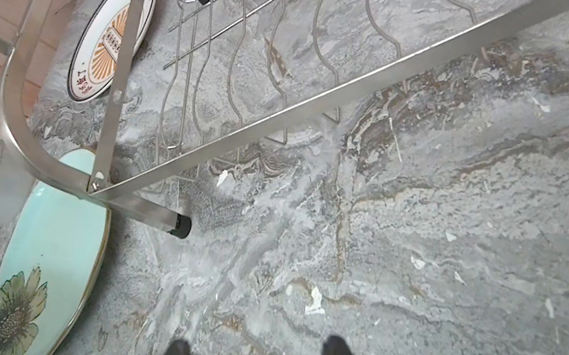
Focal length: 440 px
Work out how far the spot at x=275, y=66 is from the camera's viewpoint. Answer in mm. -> Looks like 334 mm.
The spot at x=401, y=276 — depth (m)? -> About 0.228 m.
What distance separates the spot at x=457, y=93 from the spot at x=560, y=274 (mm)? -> About 92 mm.
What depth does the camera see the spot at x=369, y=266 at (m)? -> Roughly 0.239 m.
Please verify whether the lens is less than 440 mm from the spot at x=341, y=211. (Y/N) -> Y
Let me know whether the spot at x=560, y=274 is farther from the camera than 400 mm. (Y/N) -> N
